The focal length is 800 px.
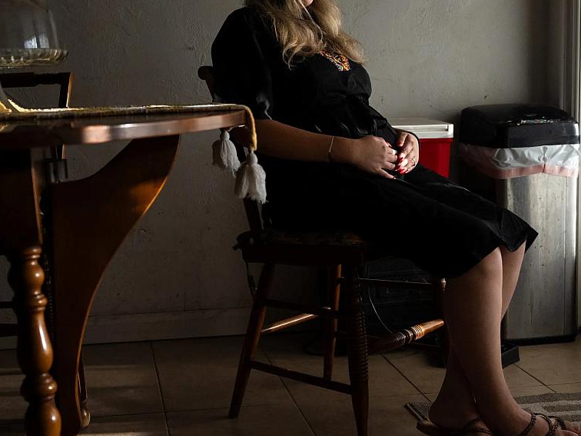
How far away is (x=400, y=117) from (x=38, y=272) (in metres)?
2.03

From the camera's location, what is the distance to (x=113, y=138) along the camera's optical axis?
1.11m

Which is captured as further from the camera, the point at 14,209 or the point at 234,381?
the point at 234,381

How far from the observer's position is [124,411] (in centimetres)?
232

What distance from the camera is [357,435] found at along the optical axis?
2.11m

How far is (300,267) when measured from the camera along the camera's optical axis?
305cm

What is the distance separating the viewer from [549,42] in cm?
312

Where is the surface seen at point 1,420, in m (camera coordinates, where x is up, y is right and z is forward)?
(-0.57, -0.82, 2.25)

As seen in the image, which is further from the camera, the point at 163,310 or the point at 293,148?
the point at 163,310

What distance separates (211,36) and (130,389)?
1.26 meters

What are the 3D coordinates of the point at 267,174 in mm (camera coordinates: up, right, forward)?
(115, -62, 2112)

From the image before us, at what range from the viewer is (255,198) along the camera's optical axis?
1475mm

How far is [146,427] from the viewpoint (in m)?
2.21

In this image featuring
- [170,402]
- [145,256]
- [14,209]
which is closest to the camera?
[14,209]

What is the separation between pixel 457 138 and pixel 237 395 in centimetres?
140

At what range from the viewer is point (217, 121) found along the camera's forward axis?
1267 mm

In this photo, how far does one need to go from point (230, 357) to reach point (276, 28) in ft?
3.98

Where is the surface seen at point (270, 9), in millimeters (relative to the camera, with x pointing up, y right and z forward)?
(556, -54, 2133)

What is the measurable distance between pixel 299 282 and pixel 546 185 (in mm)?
943

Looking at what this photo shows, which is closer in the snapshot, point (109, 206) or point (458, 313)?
point (109, 206)

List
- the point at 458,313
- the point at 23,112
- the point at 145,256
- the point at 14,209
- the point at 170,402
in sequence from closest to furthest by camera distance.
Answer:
the point at 14,209 → the point at 23,112 → the point at 458,313 → the point at 170,402 → the point at 145,256

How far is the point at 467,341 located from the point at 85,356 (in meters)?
1.43

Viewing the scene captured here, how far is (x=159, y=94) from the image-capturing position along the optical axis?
285 centimetres
